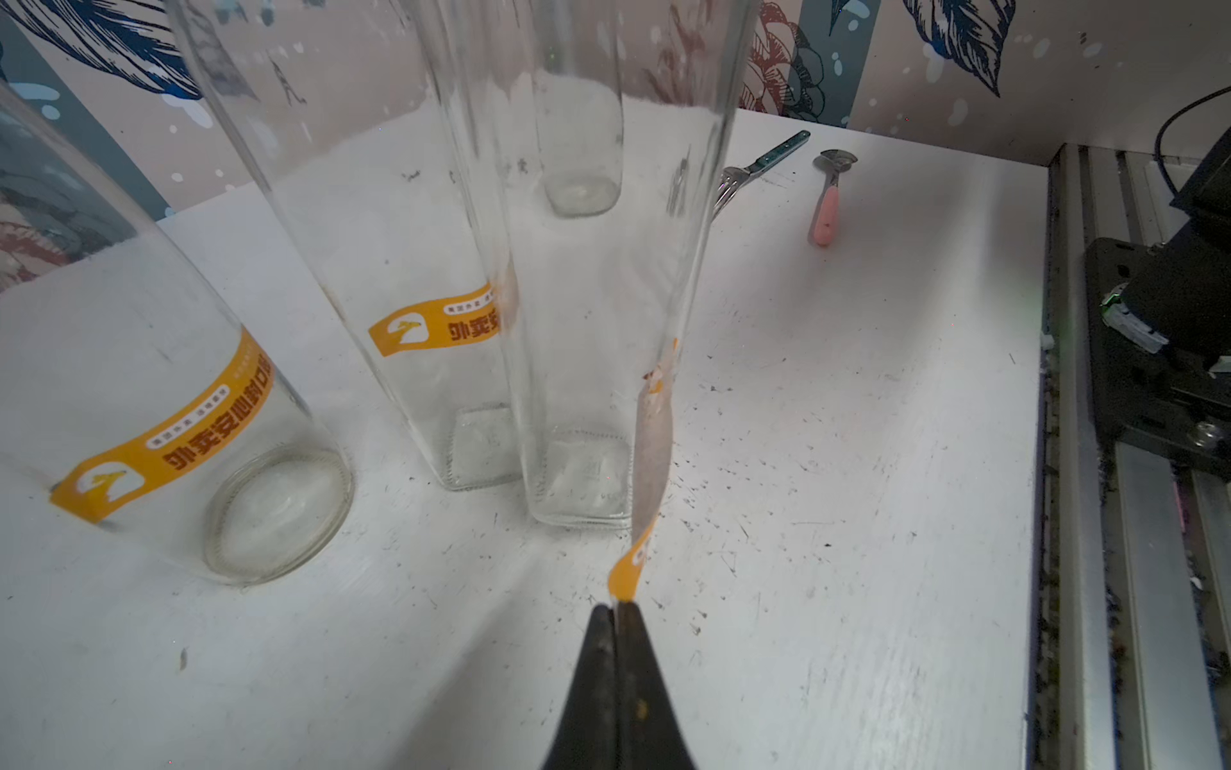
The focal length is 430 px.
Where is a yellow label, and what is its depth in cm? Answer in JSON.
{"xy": [451, 322], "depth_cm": 14.7}
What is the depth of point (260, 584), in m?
0.20
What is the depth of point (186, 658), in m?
0.18
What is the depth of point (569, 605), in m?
0.19
